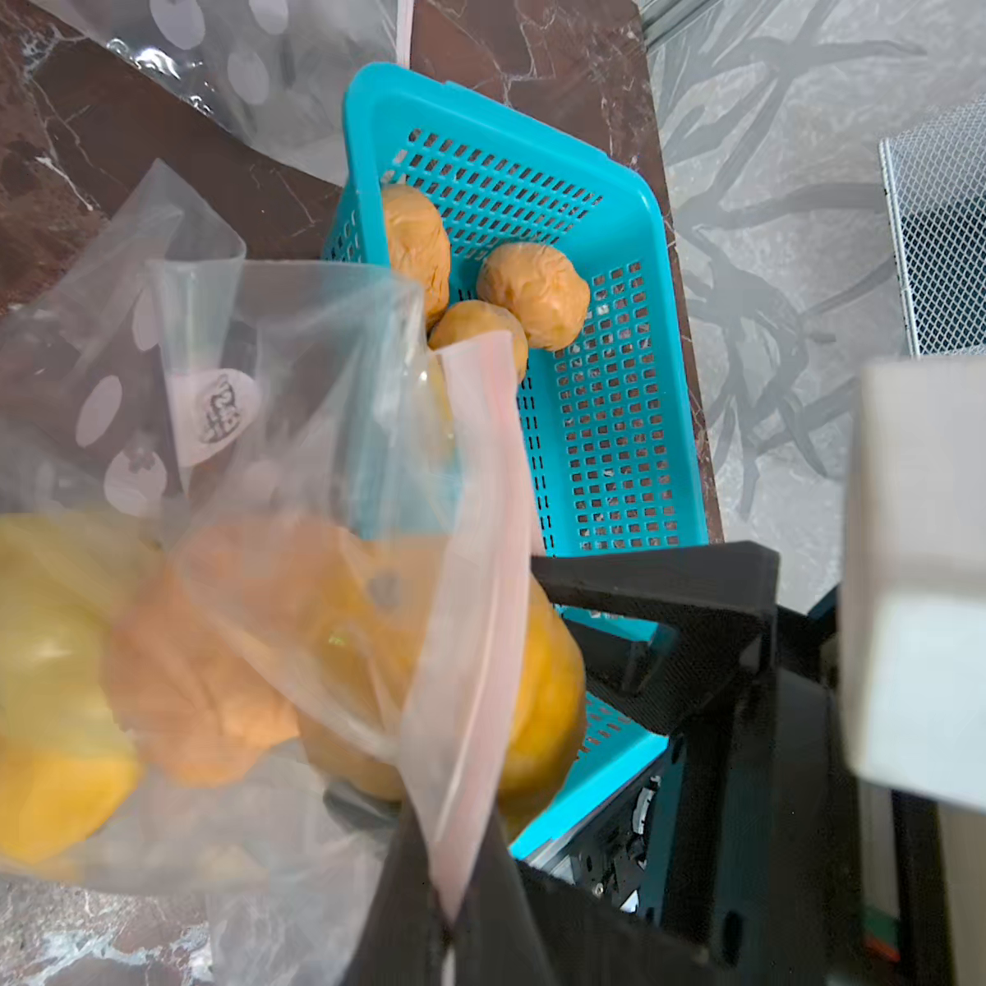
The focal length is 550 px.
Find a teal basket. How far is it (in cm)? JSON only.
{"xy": [511, 179], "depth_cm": 33.9}
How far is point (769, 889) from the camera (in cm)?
8.5
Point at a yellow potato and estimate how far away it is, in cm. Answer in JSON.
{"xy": [527, 278], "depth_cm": 38.0}
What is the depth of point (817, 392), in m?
0.622
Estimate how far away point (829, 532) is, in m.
0.635
